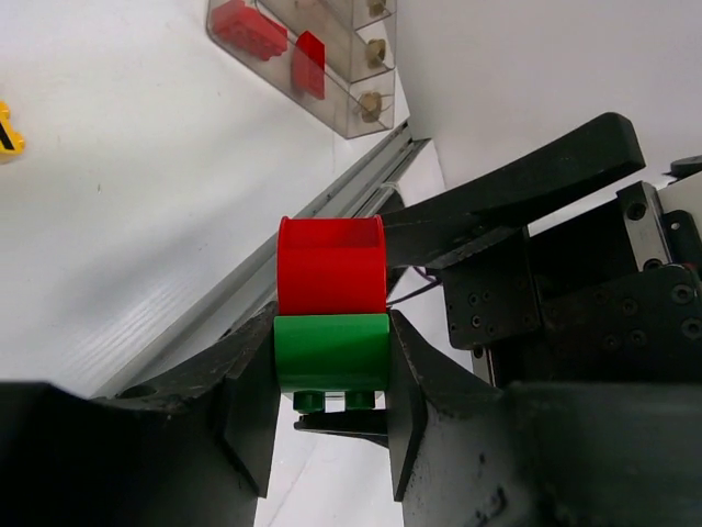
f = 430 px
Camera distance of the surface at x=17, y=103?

250 millimetres or so.

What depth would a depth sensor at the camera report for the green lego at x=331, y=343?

Estimated at 119 millimetres.

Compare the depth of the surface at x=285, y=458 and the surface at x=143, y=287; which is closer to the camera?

Should be the surface at x=143, y=287.

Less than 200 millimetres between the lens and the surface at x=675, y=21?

No.

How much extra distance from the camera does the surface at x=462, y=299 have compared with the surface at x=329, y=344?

My estimate is 79 millimetres.

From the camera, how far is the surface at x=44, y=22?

The camera is 265 millimetres from the surface at x=44, y=22.

